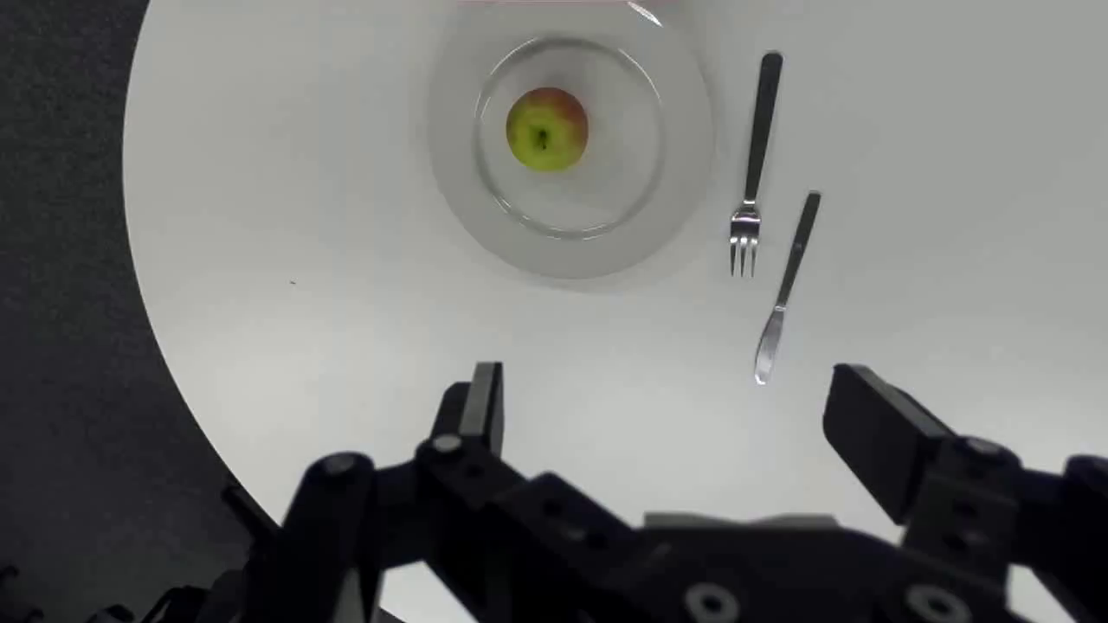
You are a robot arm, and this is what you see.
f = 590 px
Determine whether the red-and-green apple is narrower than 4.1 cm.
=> no
